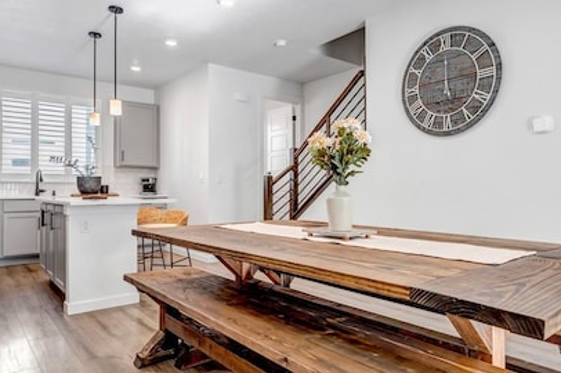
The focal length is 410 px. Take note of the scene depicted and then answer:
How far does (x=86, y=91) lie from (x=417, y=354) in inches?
246

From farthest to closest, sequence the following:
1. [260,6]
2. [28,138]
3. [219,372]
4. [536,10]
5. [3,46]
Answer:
1. [28,138]
2. [3,46]
3. [260,6]
4. [536,10]
5. [219,372]

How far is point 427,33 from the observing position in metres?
3.44

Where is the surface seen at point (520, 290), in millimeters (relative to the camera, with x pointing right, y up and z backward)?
(612, -265, -1016)

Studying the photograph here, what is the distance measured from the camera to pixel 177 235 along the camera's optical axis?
2.27 meters

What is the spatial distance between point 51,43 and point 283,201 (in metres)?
3.62

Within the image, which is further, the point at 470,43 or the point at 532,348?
the point at 470,43

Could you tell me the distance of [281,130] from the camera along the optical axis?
7.20m

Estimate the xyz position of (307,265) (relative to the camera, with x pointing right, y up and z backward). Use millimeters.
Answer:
(94, -265, -1379)

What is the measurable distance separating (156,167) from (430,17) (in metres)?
4.79

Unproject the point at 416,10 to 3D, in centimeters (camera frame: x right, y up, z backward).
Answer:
(119, 153, -352)

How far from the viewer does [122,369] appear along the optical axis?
7.81ft

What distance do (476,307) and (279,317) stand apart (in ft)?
3.29

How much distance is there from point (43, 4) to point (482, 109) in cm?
385

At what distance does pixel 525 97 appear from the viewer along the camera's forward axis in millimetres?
2831

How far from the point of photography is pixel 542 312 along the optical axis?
2.77 feet

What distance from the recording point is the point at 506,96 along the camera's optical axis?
9.61 feet

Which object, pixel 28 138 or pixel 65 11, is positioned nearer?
pixel 65 11

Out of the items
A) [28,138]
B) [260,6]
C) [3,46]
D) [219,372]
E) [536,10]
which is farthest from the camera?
[28,138]

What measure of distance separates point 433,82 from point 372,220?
138 centimetres

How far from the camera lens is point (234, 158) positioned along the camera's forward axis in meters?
5.74

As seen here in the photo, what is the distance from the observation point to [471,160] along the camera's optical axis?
3.14 metres

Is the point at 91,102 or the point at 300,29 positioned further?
the point at 91,102
